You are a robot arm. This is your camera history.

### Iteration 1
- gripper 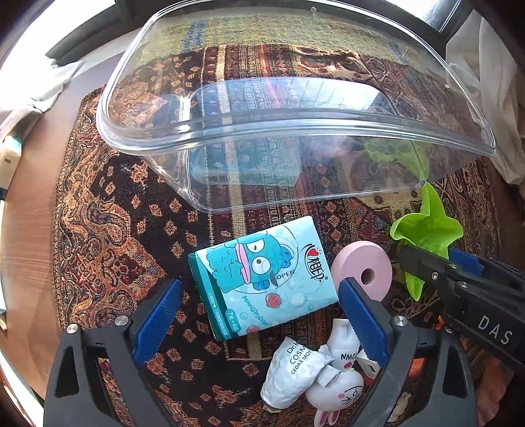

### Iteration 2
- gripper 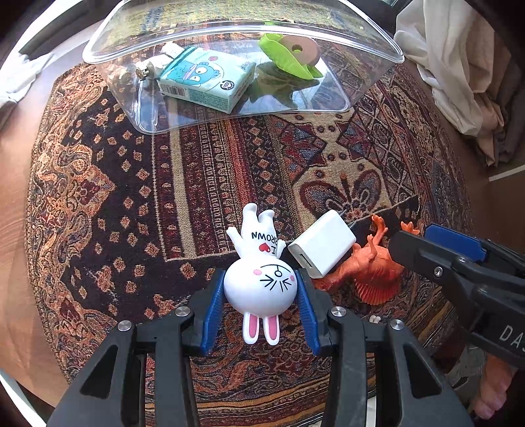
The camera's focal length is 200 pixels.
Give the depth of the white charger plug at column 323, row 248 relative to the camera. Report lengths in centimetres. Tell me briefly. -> It's about 12.8 centimeters away.
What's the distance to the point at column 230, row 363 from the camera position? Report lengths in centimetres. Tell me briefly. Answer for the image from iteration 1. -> It's 12.1 centimeters away.
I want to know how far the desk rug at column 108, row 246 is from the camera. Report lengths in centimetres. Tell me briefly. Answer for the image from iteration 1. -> Close to 13.5 centimeters.
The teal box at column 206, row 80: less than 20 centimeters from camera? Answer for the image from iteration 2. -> yes
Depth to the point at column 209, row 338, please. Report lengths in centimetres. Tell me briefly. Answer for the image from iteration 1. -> 12.5 centimeters, roughly.
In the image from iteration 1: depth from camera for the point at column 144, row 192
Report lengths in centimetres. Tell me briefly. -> The point at column 144, row 192 sits about 14.2 centimeters away.
